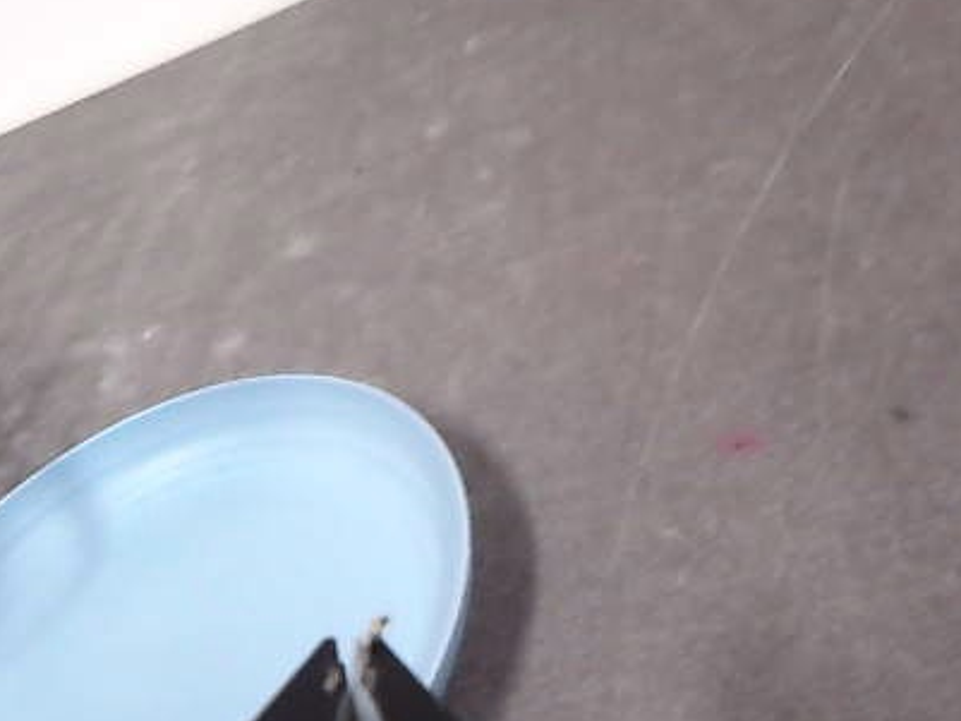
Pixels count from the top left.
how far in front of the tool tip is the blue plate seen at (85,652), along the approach around 17.0 centimetres
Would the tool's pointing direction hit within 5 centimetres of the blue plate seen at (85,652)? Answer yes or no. no
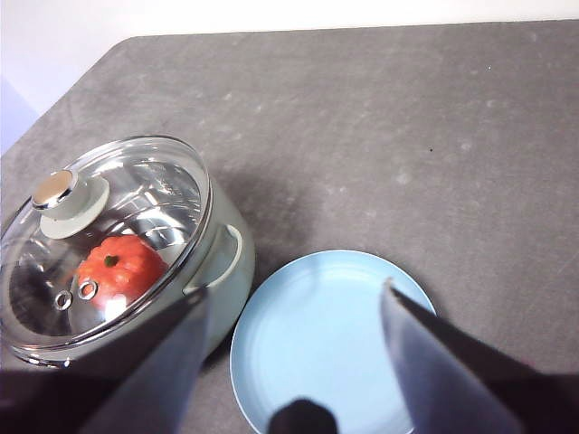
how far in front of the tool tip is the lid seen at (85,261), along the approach around 25.9 centimetres
